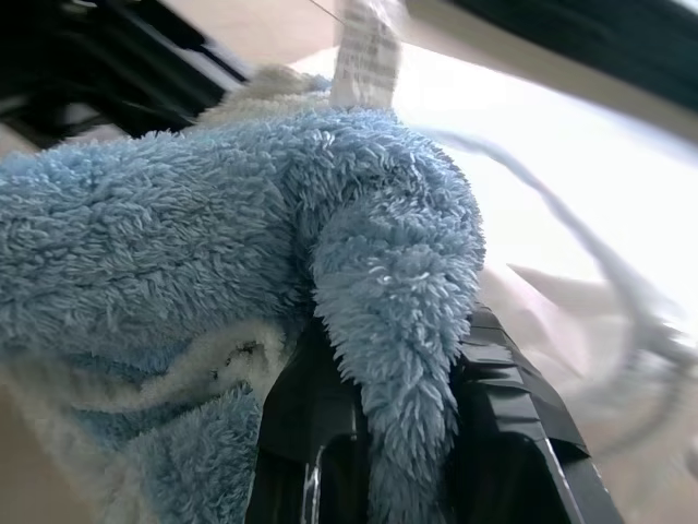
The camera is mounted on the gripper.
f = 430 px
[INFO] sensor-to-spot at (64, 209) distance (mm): 69
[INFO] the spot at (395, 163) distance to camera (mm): 67
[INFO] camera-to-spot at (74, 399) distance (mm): 88
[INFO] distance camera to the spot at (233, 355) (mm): 83
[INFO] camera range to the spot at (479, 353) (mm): 62
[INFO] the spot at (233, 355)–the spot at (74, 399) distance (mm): 35
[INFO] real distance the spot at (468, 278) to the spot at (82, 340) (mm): 65
